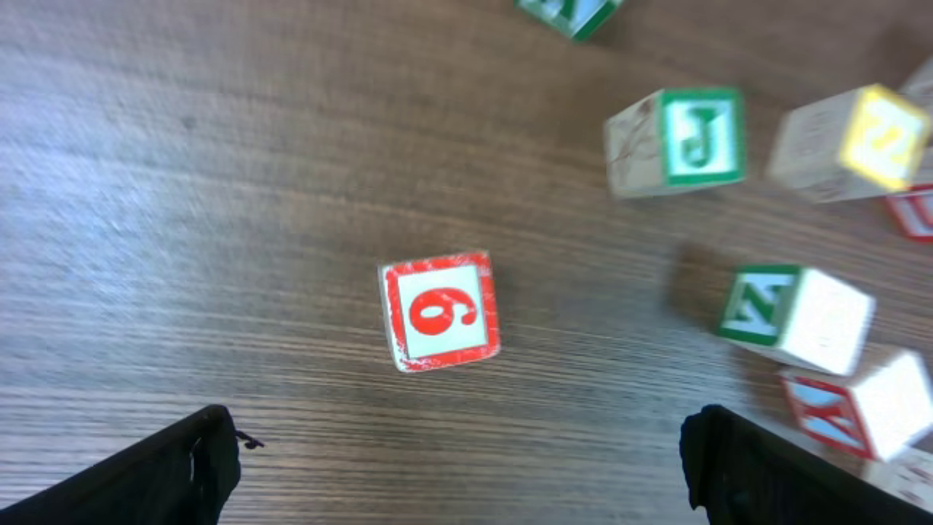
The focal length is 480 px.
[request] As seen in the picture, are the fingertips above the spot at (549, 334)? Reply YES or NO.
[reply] NO.
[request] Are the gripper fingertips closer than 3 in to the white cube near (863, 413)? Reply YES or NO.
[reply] NO
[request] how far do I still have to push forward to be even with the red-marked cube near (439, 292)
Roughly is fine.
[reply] About 5 cm.
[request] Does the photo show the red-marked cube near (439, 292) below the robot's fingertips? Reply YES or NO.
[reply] NO.
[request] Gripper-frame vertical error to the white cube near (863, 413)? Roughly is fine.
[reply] 5 cm down.
